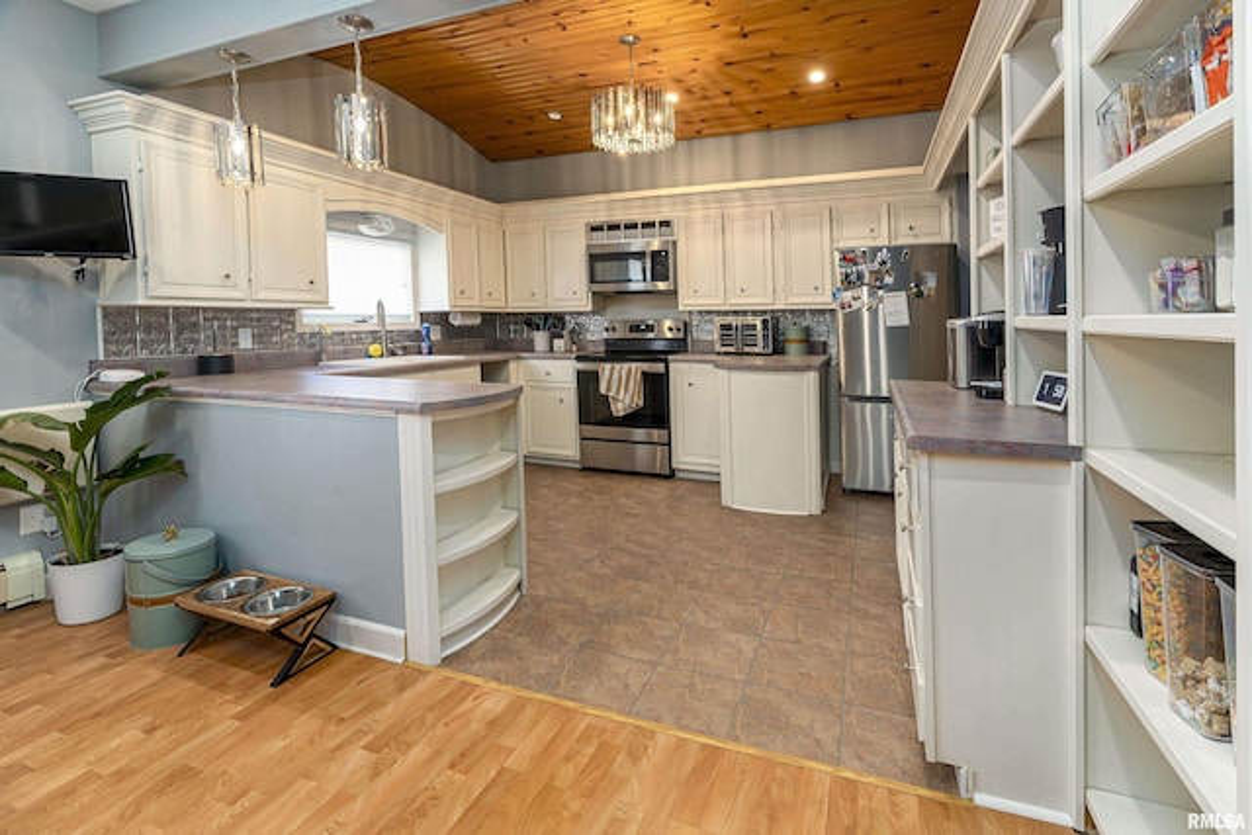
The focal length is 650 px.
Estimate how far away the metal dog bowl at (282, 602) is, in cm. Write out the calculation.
Opposite edges: (242, 609), (313, 594)
Actual size: about 26.7 cm
Apparent size = sqrt((313 - 242)^2 + (609 - 594)^2) = 73 px
Distance from the camera = focal length * actual size / apparent size = 650 * 26.7 / 73 = 237.7 cm
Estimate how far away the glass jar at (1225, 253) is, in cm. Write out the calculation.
Opposite edges: (1224, 210), (1223, 311)
Actual size: about 16.7 cm
Apparent size = sqrt((1224 - 1223)^2 + (311 - 210)^2) = 101 px
Distance from the camera = focal length * actual size / apparent size = 650 * 16.7 / 101 = 107.5 cm
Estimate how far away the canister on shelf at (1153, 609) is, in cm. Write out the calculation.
Opposite edges: (1164, 520), (1160, 679)
Actual size: about 32.0 cm
Apparent size = sqrt((1164 - 1160)^2 + (679 - 520)^2) = 159 px
Distance from the camera = focal length * actual size / apparent size = 650 * 32.0 / 159 = 130.8 cm
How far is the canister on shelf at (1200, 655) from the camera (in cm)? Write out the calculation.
Opposite edges: (1198, 543), (1198, 732)
Actual size: about 34.0 cm
Apparent size = 732 - 543 = 189 px
Distance from the camera = focal length * actual size / apparent size = 650 * 34.0 / 189 = 116.9 cm
